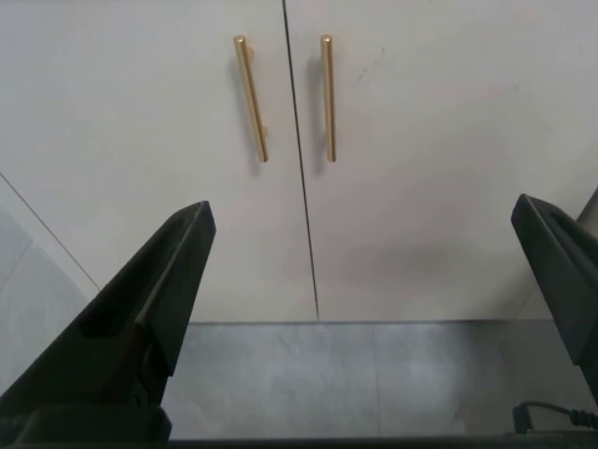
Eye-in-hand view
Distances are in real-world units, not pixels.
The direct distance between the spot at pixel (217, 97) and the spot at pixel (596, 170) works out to 46.1 centimetres.
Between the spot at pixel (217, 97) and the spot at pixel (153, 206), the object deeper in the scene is the spot at pixel (153, 206).
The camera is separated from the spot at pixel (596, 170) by 48.1 centimetres.
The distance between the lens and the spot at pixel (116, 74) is 41.8 centimetres.
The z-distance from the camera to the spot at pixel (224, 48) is 39.0 centimetres.
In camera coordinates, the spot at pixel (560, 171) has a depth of 48.4 centimetres.
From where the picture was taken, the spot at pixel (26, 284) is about 63.8 centimetres away.
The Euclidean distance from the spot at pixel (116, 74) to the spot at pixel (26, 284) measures 39.3 centimetres.
